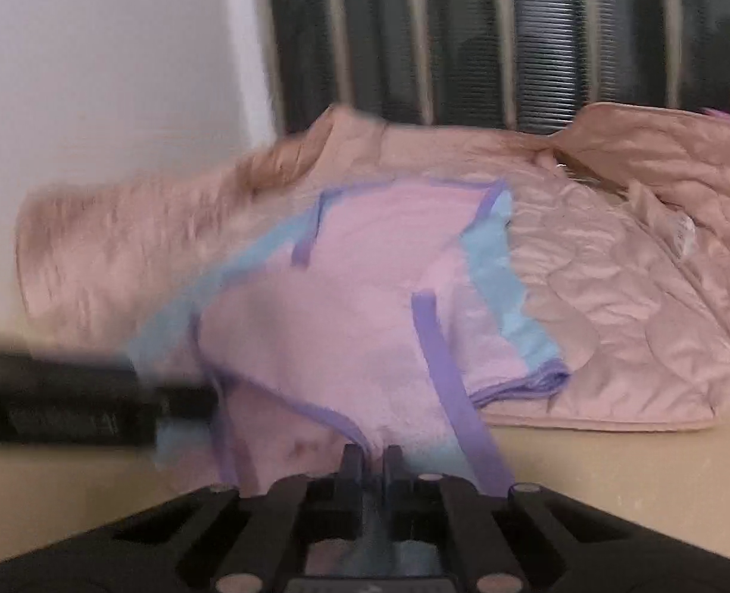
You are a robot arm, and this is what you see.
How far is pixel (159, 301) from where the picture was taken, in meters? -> About 0.333 m from the camera.
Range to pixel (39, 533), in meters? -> The camera is 0.153 m from pixel (39, 533).
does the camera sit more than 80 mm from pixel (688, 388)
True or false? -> true
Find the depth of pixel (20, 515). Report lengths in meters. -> Roughly 0.162 m from the viewpoint.
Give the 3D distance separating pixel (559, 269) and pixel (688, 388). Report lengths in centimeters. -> About 14.7 cm apart.
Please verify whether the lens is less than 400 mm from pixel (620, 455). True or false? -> true
